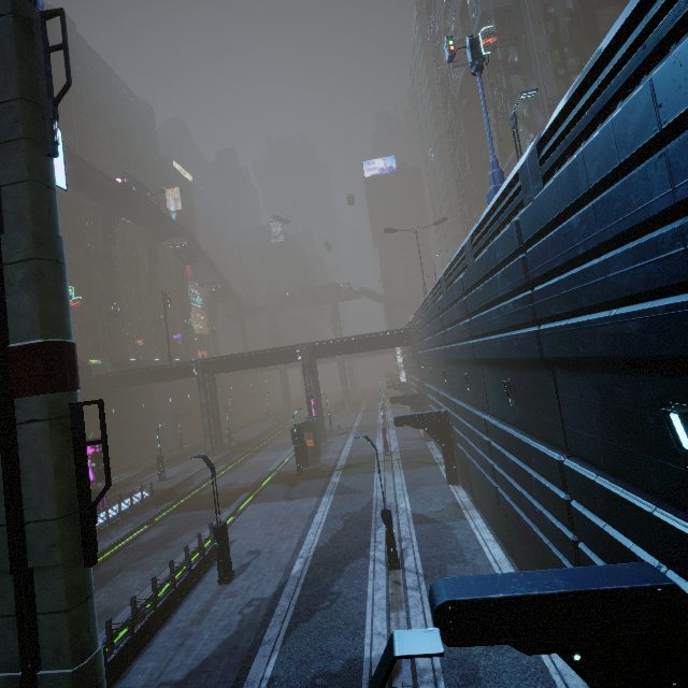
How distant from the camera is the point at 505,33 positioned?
3672cm

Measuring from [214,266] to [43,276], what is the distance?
73.9m

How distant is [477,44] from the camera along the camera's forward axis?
13656 millimetres

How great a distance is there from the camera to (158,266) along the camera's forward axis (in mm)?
77375

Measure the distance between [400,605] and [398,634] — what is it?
1040 centimetres

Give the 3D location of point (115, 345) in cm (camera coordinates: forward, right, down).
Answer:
(5272, -3501, 25)

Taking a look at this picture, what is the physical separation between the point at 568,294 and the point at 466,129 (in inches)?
2104

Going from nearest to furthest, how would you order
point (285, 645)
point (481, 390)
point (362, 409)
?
point (285, 645)
point (481, 390)
point (362, 409)

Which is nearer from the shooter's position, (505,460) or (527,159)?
(527,159)

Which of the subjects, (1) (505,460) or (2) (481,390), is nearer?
(1) (505,460)

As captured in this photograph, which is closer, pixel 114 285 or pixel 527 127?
pixel 527 127

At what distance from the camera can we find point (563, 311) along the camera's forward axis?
7078 mm

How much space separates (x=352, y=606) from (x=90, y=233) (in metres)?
68.6

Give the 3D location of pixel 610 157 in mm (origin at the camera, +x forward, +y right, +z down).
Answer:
(5184, 4009, -2810)

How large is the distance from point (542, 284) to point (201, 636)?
15929mm

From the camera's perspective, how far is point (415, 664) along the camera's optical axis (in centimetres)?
998

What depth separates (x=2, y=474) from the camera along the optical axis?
6980 mm

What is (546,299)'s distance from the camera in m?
7.70

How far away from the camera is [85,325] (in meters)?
55.6

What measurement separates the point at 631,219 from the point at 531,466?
746 cm

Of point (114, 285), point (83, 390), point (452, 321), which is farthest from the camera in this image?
point (114, 285)

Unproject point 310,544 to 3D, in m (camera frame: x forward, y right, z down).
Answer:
(17.67, -1.74, 10.30)

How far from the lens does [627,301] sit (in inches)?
212
